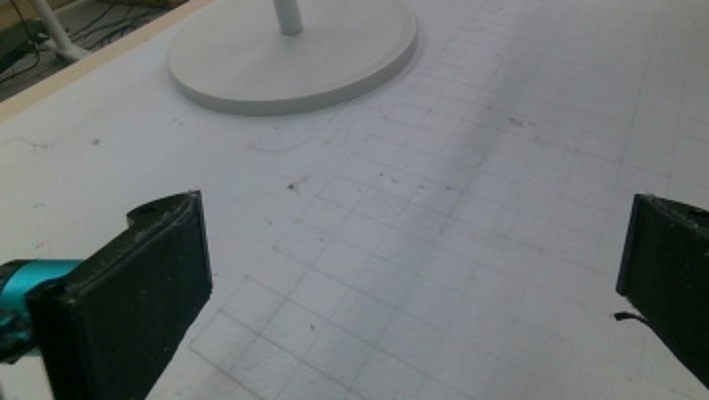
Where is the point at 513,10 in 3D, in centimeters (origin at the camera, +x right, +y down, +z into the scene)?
(14.7, -17.5, 38.5)

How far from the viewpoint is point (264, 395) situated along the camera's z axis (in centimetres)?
17.3

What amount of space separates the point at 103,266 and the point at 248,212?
179 mm

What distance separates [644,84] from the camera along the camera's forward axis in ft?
0.948

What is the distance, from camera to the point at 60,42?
5.468ft

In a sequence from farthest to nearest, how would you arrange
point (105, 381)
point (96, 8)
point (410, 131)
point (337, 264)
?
point (96, 8), point (410, 131), point (337, 264), point (105, 381)

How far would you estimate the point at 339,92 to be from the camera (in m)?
0.300

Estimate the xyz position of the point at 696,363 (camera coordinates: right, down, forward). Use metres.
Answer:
(0.059, 0.028, 0.072)

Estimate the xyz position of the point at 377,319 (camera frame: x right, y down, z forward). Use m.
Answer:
(0.010, 0.052, 0.190)

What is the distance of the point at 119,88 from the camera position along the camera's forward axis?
0.349 m

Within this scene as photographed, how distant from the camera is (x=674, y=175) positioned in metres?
0.230

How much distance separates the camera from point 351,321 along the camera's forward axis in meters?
0.191

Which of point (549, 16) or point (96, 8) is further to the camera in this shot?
point (96, 8)

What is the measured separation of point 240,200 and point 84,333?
7.61 inches

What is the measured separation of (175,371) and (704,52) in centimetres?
40.5

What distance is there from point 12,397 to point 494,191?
0.239 metres

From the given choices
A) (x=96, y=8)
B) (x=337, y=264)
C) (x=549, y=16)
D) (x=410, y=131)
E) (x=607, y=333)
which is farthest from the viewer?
(x=96, y=8)

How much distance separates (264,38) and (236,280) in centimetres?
23.0

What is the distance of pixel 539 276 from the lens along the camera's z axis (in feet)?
0.644

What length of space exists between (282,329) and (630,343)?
14.5cm

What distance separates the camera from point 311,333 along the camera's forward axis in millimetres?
189

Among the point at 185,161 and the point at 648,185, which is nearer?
the point at 648,185

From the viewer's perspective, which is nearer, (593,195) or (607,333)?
(607,333)
